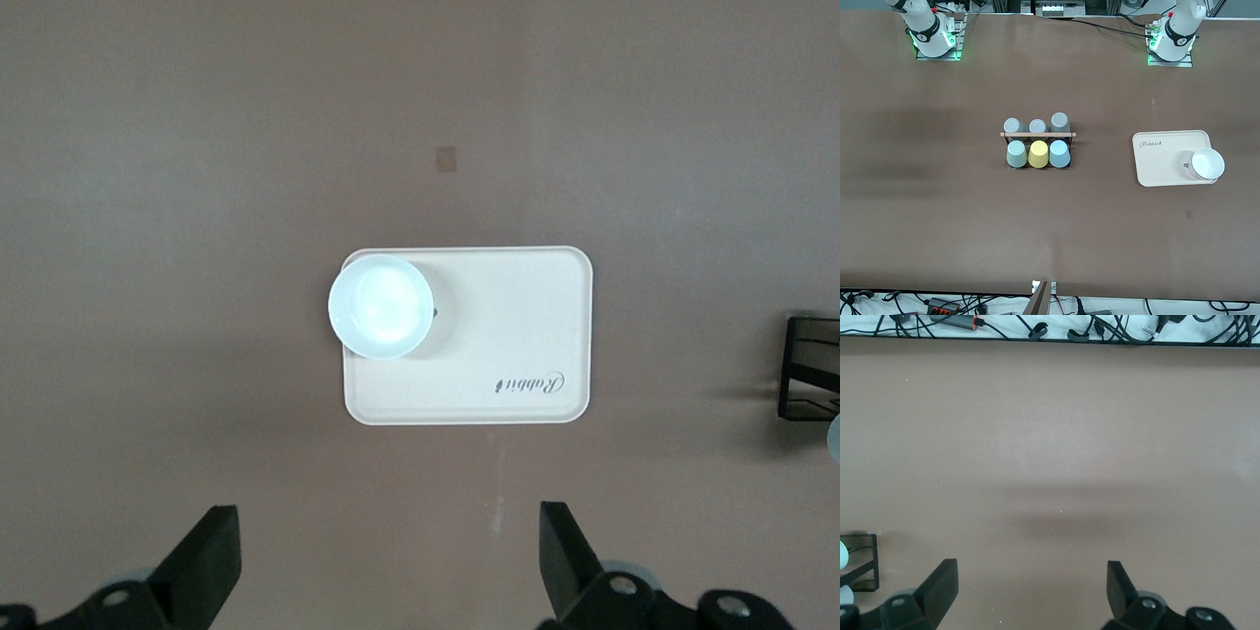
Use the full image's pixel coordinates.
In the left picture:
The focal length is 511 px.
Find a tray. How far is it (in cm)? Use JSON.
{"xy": [512, 341], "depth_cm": 63.2}
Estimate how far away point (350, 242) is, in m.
0.62
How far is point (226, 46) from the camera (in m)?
0.59
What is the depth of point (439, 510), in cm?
66.3
